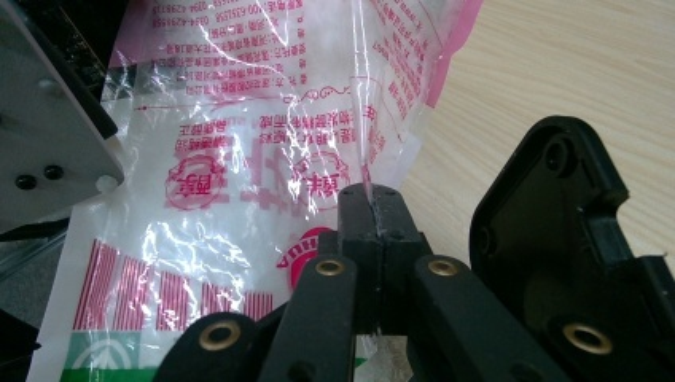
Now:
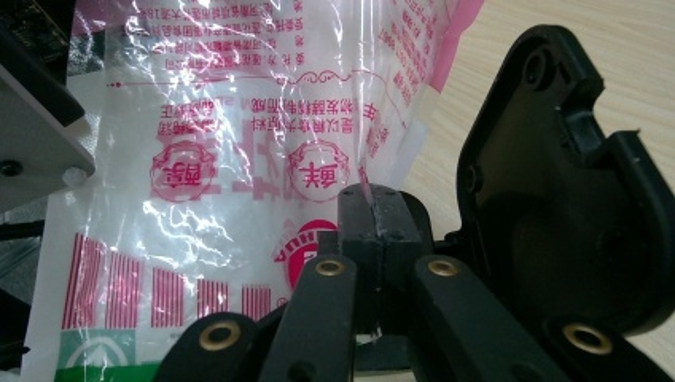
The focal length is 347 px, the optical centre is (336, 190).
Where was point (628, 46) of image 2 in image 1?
[642, 86]
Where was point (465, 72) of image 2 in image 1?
[477, 104]
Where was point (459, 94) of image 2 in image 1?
[470, 127]
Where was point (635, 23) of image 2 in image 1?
[650, 61]
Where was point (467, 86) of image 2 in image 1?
[478, 119]
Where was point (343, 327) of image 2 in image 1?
on the gripper
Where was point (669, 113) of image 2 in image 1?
out of view
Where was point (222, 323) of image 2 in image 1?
on the gripper
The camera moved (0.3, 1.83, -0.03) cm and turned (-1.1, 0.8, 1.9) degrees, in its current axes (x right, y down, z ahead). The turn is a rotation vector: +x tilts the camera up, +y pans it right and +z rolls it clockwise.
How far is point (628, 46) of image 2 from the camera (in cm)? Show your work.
In image 1: (642, 86)
Lens distortion: small
Corrected for the turn = (642, 86) rotated by (1.1, -0.8, -1.9) degrees = (632, 70)
Shift in y = 70 - 46 = 24 px
Pixels from centre = 70 - 190 = -120 px
Depth = (focal length · move down - pixels from centre · move ahead) / shift = (347 · 1.83 - (-120) · (-0.03)) / 24 = (635.01 - 3.6) / 24 = 631.41 / 24 = 26.3 cm
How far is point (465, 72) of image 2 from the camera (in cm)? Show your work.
In image 1: (477, 104)
Lens distortion: small
Corrected for the turn = (477, 104) rotated by (1.1, -0.8, -1.9) degrees = (469, 93)
Shift in y = 93 - 72 = 21 px
Pixels from centre = 93 - 190 = -97 px
Depth = (focal length · move down - pixels from centre · move ahead) / shift = (347 · 1.83 - (-97) · (-0.03)) / 21 = (635.01 - 2.91) / 21 = 632.1 / 21 = 30.1 cm
